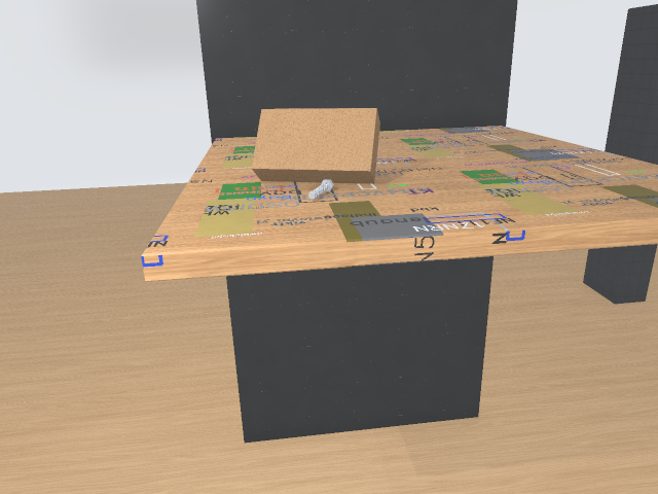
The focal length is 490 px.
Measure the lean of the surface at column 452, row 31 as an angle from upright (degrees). 0
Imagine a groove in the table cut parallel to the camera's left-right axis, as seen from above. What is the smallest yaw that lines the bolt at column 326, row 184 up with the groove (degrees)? 70
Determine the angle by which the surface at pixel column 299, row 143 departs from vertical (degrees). 37
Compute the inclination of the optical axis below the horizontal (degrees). 20
